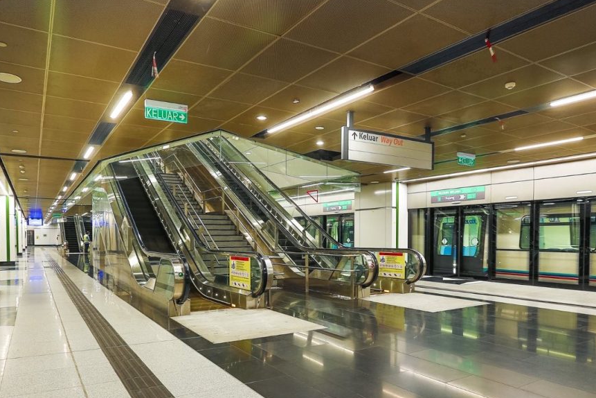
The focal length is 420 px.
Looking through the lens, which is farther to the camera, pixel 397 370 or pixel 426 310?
pixel 426 310

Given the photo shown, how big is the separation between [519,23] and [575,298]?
22.2 feet

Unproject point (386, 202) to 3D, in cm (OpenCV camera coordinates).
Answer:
(287, 10, 1347)

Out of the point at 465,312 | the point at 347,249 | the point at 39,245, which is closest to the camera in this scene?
the point at 465,312

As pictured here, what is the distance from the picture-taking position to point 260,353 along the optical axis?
13.7 ft

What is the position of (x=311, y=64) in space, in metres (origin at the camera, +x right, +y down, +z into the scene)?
(0.15, -1.44, 4.45)

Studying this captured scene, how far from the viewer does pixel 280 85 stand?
201 inches

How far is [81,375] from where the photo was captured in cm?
350

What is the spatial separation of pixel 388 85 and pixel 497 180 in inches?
316

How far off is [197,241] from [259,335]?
145 inches

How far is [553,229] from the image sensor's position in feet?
34.3

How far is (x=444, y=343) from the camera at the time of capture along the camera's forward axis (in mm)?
4658

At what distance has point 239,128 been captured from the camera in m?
7.14

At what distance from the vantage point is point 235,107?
19.5 feet

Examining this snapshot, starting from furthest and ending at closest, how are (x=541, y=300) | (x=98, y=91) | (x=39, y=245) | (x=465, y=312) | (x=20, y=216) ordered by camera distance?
1. (x=39, y=245)
2. (x=20, y=216)
3. (x=541, y=300)
4. (x=465, y=312)
5. (x=98, y=91)

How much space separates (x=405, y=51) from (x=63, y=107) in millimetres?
4634

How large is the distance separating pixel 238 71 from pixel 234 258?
11.7 ft

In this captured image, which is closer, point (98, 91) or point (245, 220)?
point (98, 91)

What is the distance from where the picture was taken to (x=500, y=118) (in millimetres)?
6437

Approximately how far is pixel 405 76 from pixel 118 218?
8.27m

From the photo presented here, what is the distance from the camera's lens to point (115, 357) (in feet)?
13.2

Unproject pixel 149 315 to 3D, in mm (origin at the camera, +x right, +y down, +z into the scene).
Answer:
(-2180, 1716, 6131)

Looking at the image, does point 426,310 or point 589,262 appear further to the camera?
point 589,262
